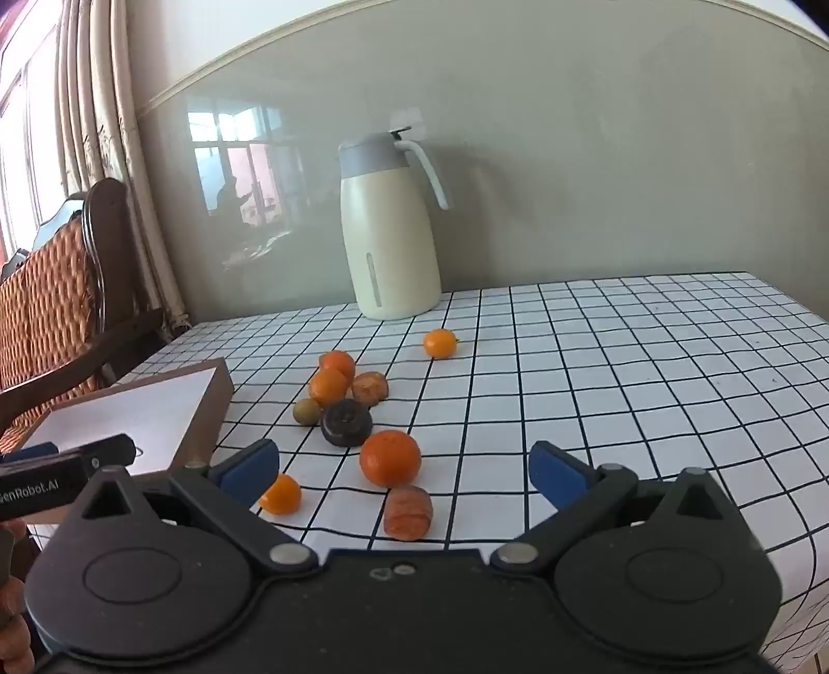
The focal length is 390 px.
**Question:** In camera terms, the target is the dark fruit seen at 346,424: what left/right, up/down and forward/back move should the large orange seen at 389,454 make to get there?
A. right by 37 mm / up by 9 mm / forward by 58 mm
B. left by 37 mm / up by 9 mm / forward by 58 mm
**Answer:** B

**Question:** Seen from the camera, does the box seen at 174,412 appear farther or closer than the large orange seen at 389,454?
A. closer
B. farther
**Answer:** B

**Question:** Hey, can you tell me if the dark fruit seen at 346,424 is narrower than 20 mm?
A. Yes
B. No
**Answer:** B

